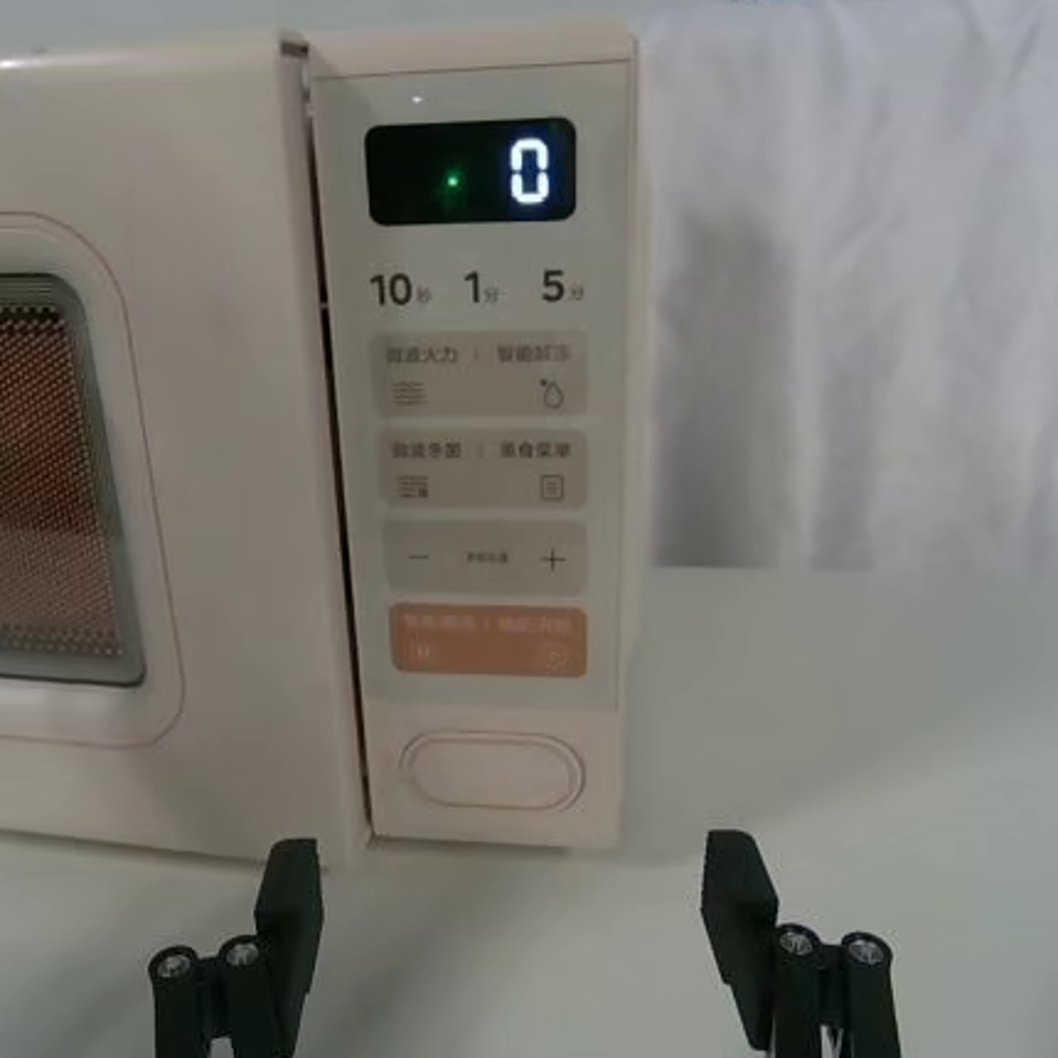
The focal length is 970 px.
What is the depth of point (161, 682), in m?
0.315
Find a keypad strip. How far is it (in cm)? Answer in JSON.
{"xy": [473, 439], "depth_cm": 26.8}
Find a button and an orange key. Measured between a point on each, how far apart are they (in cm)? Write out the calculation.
Button: at (493, 766), depth ≈ 30.6 cm
Orange key: at (488, 638), depth ≈ 29.0 cm
Gap in the image plane ≈ 4.2 cm
Depth gap = 30.6 - 29.0 = 1.6 cm
Distance = sqrt(gap in the image plane^2 + depth gap^2) = sqrt(4.2^2 + 1.6^2) = 4.5 cm
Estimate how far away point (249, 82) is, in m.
0.241
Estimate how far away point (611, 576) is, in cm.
27.8
